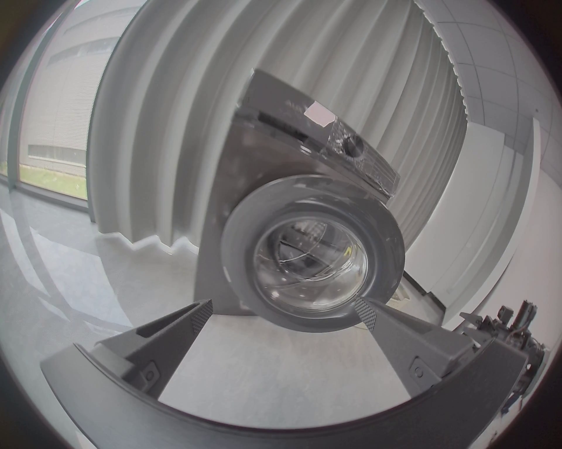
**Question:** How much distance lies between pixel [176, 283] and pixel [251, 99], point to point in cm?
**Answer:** 79.4

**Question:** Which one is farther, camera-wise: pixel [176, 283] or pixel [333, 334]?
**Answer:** pixel [333, 334]

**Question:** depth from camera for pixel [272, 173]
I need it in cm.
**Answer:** 34.2

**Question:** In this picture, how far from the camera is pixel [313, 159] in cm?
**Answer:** 34.6

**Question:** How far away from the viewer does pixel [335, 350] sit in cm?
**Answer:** 63.6

